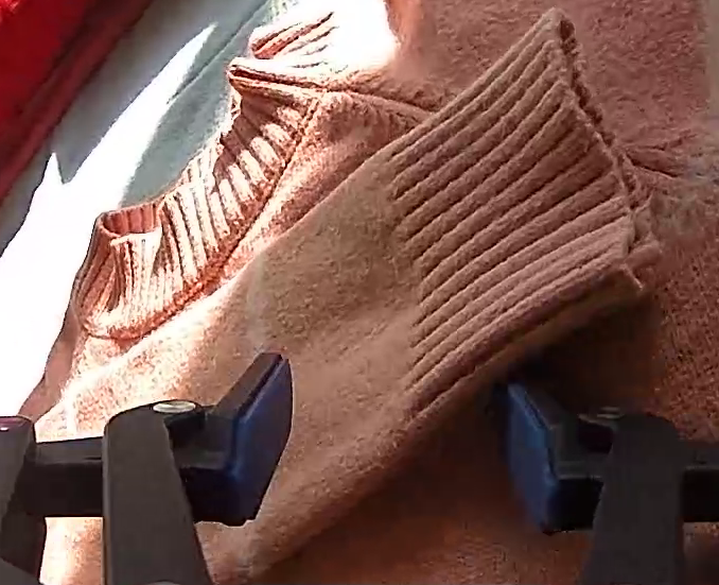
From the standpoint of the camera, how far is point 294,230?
232 millimetres

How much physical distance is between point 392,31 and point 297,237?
0.241 ft

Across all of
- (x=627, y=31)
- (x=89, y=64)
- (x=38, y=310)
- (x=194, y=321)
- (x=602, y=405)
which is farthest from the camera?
(x=89, y=64)

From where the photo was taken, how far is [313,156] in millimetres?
252

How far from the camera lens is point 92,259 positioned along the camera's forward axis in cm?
36.0

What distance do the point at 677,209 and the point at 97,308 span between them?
283 mm

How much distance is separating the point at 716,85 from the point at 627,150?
0.89 inches

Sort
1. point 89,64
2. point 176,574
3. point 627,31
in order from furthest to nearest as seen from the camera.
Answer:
1. point 89,64
2. point 627,31
3. point 176,574

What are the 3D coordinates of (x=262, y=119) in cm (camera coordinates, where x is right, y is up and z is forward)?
(-3.5, 6.1, 27.5)

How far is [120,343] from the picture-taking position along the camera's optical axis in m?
0.334

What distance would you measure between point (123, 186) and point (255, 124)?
16.7cm

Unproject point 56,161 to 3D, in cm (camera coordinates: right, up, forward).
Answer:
(-23.0, 9.4, 56.2)

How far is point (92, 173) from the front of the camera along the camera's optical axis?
47.2cm

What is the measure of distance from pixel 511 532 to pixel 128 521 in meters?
0.089

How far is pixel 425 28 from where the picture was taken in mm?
218

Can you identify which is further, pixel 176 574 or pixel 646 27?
pixel 646 27

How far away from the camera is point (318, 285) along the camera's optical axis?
0.708 ft

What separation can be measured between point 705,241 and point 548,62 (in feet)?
0.172

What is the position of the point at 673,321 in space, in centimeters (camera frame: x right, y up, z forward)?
(5.6, -0.6, 13.3)

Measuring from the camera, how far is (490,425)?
15.5cm

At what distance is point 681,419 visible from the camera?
0.415 ft

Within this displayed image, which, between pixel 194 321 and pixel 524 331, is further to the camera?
pixel 194 321

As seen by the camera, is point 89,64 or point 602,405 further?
point 89,64
